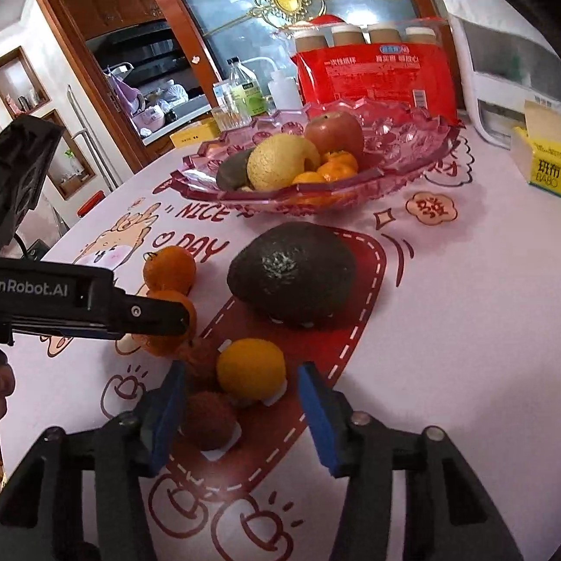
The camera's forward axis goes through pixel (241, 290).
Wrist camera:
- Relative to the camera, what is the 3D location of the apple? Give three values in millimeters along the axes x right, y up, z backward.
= (95, 169, -220)
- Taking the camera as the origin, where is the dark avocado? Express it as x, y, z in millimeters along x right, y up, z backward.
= (23, 12, -123)
